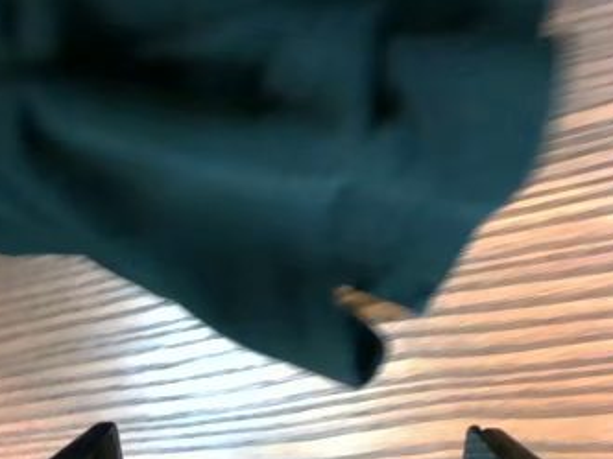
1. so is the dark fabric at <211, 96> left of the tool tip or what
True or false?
true
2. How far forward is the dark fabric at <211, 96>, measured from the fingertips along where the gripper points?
about 98 millimeters
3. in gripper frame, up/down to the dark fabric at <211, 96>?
up: 36 millimeters
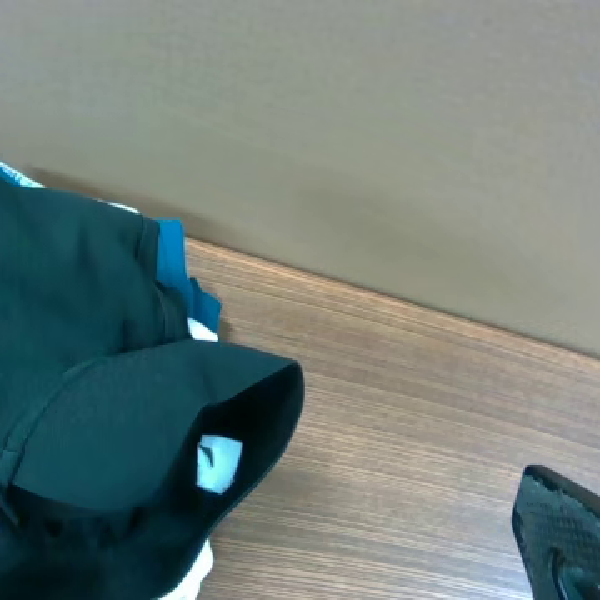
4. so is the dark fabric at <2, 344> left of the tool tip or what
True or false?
true
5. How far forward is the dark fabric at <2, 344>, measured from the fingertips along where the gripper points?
about 126 millimeters
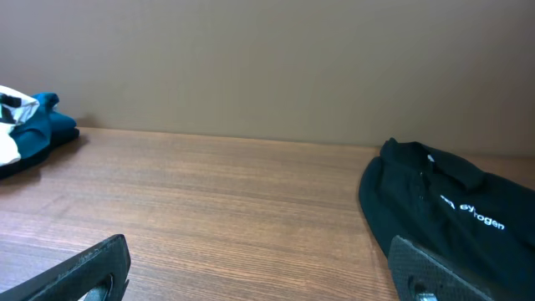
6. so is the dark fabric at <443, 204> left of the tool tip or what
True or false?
false
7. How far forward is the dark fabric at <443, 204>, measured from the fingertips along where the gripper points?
about 256 millimeters
